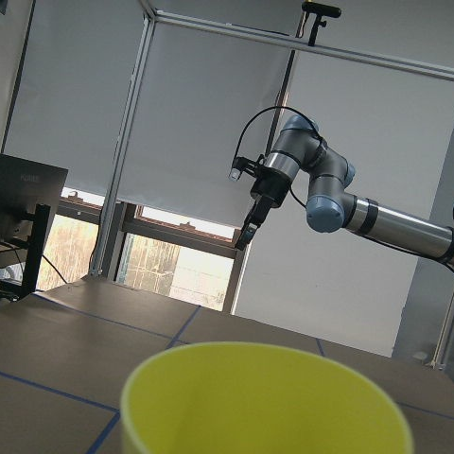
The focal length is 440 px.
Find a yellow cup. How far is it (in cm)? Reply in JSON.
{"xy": [217, 397], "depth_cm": 14.9}
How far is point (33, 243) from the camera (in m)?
1.23
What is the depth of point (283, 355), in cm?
14.9
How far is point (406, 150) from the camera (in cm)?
212.7
